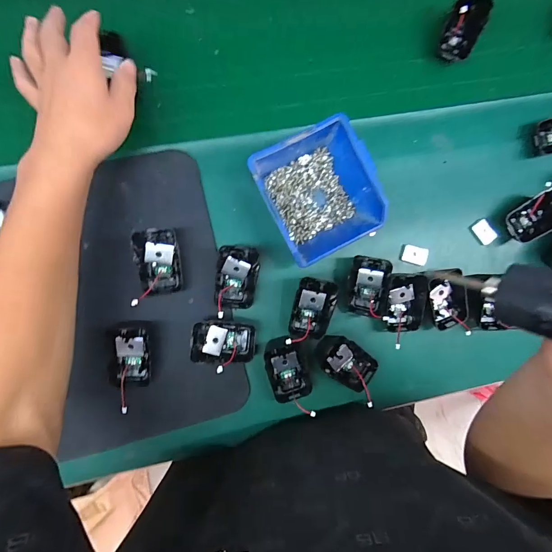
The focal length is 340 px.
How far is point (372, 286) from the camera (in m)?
0.381
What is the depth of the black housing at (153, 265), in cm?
36.4
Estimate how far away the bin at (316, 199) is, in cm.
37.9
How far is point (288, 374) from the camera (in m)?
0.374
